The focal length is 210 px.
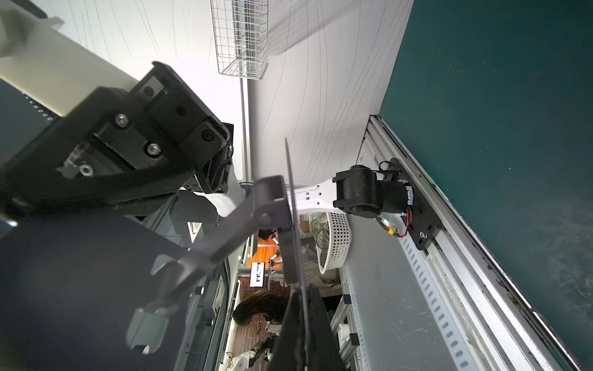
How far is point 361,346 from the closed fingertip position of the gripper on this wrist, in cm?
66.4

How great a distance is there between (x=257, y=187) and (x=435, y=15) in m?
0.467

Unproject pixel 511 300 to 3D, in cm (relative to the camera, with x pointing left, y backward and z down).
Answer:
(-23.1, -23.2, 12.5)

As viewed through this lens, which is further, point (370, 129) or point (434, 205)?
point (370, 129)

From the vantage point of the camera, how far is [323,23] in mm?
493

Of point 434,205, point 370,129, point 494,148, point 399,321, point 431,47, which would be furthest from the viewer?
point 370,129

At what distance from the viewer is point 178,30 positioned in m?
0.469

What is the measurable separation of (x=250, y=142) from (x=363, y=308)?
0.572 m

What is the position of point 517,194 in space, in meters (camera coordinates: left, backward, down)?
(-0.235, -0.229, 0.014)

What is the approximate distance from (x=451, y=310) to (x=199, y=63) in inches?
26.58

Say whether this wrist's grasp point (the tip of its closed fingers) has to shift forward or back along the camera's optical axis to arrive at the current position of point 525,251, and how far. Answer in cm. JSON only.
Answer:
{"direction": "forward", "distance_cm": 12.5}

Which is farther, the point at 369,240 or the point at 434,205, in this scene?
the point at 369,240

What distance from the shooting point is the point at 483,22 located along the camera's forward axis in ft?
0.918

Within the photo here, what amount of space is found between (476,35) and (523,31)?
0.068 meters

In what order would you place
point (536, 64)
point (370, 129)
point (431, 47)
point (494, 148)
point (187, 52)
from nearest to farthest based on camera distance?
1. point (536, 64)
2. point (494, 148)
3. point (431, 47)
4. point (187, 52)
5. point (370, 129)

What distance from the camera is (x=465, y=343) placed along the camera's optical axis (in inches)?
11.02

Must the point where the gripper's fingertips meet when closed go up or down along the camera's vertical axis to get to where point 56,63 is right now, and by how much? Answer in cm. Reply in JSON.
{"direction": "up", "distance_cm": 10.3}

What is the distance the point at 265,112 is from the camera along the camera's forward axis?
2.029 feet

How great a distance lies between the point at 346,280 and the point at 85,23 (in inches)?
37.47

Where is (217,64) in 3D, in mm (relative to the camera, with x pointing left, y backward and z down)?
(196, -476, -248)

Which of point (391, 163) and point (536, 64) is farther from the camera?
point (391, 163)

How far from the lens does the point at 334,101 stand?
0.608m

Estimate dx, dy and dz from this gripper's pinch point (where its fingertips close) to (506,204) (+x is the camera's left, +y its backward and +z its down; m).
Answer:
(-0.229, -0.145, -0.025)

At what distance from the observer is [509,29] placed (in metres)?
0.246

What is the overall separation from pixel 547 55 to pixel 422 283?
1.078 feet

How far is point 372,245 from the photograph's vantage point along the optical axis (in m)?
0.556

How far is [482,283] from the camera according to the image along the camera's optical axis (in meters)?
0.264
